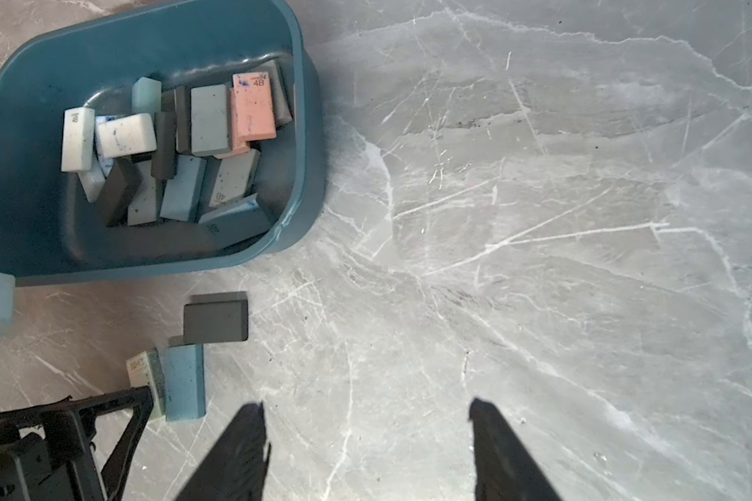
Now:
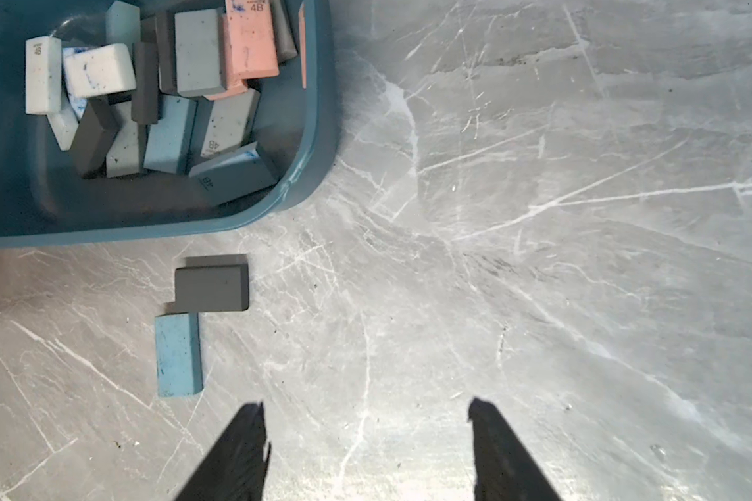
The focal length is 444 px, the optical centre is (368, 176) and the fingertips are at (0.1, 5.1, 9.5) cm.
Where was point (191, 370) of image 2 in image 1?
[196, 397]
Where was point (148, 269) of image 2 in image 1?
[160, 306]
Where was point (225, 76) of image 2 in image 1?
[231, 139]
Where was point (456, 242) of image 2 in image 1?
[425, 277]
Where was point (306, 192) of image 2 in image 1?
[298, 236]
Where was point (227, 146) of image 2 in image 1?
[232, 197]
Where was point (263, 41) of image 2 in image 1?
[263, 109]
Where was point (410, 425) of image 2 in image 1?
[387, 441]
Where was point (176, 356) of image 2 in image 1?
[182, 383]
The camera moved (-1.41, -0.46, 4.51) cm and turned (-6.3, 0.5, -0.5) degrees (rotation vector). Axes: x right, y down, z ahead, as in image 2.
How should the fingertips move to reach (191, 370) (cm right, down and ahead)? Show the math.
Match in image 1: (196, 397)
Lens distortion: small, but non-square pixels can throw off triangulation
Estimated depth ≈ 25.8 cm
Right of the camera ≈ -10.3 cm
Down from the camera ≈ 10.6 cm
Offset = (right, down, depth) - fingertips = (-10.3, 10.6, 25.8) - (0.1, 5.1, 9.5) = (-10.4, 5.5, 16.3) cm
If I closed now, would that point be between the fingertips? no
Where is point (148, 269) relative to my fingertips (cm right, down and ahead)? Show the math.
Match in image 1: (160, 306)
Lens distortion: small, but non-square pixels can throw off triangulation
Estimated depth ≈ 28.4 cm
Right of the camera ≈ -14.1 cm
Down from the camera ≈ 5.6 cm
Offset = (right, down, depth) - fingertips = (-14.1, 5.6, 28.4) - (0.1, 5.1, 9.5) = (-14.2, 0.5, 18.9) cm
If I closed now, would that point be between the fingertips? no
